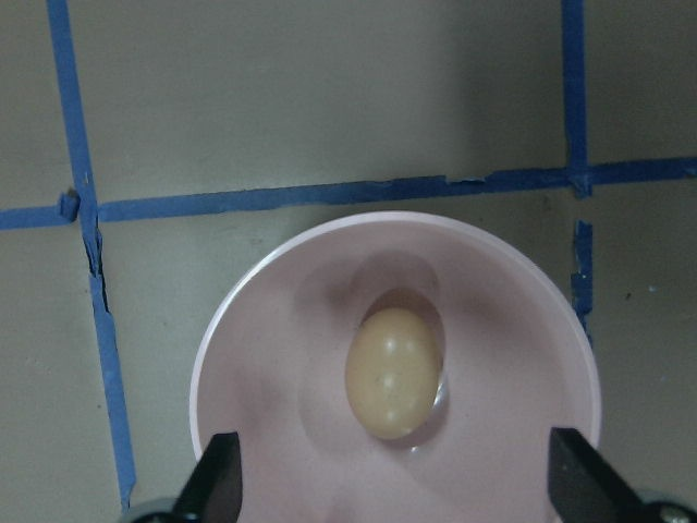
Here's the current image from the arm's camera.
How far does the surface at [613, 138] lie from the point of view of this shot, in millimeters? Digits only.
234
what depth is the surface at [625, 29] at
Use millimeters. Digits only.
227
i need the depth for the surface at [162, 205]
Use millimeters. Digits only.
246
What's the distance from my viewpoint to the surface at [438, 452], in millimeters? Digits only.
243
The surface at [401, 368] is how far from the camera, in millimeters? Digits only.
216
